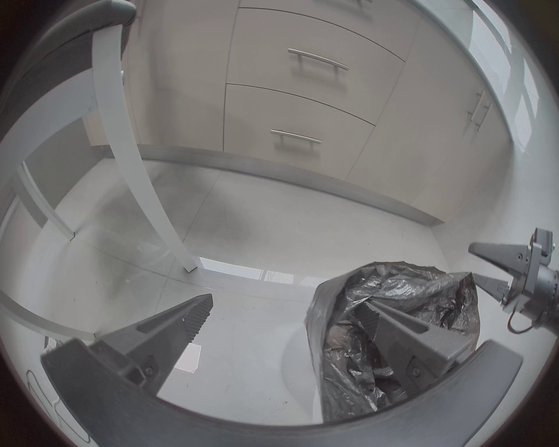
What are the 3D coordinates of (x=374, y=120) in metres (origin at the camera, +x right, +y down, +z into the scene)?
(0.287, -0.308, 0.349)

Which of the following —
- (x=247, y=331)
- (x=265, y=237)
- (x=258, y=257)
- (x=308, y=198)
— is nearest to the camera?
(x=247, y=331)

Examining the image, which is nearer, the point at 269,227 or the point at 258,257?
the point at 258,257

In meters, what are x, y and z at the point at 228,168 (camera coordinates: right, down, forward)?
(-0.212, -0.233, 0.597)

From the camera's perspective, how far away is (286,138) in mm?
431

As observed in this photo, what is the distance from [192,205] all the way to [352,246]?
1.820 feet

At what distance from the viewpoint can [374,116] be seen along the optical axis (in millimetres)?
338

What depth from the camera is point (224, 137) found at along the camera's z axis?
43.7 centimetres

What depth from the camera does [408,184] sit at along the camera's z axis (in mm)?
493

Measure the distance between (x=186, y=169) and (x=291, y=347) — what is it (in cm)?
70.3

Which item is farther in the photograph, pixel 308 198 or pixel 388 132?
pixel 308 198

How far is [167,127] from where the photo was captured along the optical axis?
1.294 ft

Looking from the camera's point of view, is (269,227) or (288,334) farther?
(269,227)

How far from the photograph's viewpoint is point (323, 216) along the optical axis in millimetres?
546

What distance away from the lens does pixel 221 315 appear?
0.928 ft

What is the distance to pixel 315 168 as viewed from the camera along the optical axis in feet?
1.66

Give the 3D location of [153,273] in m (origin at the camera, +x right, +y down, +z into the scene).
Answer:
(-0.306, 0.122, 0.293)

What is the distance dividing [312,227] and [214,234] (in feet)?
1.02

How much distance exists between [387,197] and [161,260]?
2.950 feet

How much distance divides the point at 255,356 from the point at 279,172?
597 mm

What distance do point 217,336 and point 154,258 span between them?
250mm

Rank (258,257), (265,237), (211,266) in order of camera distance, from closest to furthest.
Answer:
(211,266), (258,257), (265,237)

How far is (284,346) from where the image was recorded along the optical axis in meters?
0.27
